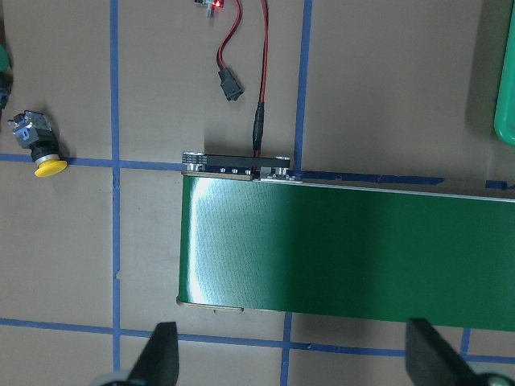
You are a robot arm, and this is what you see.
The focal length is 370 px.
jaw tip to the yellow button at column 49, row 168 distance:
41 centimeters
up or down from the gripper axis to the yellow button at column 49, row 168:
up
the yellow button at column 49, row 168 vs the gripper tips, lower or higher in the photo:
higher
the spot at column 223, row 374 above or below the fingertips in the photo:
below
